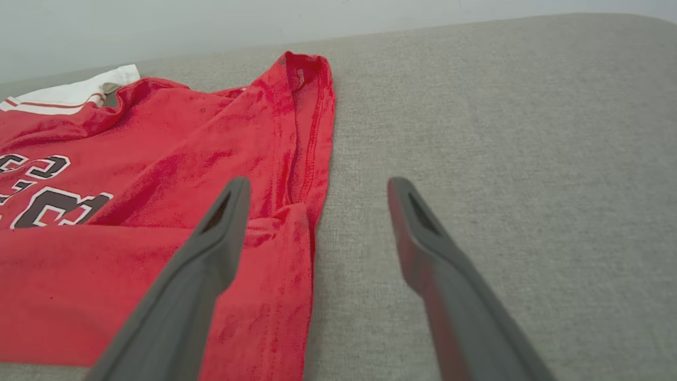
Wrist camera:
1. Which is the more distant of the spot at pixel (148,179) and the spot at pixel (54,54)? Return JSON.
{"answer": "spot at pixel (54,54)"}
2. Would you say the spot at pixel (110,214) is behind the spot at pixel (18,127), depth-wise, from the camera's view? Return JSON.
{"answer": false}
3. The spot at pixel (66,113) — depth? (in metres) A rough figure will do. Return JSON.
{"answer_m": 0.30}
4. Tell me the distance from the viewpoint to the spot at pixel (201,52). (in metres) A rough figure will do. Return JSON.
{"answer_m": 0.56}
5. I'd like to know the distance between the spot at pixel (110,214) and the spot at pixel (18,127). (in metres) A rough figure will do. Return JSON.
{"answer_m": 0.19}
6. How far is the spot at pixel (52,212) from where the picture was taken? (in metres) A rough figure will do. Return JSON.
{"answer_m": 0.23}
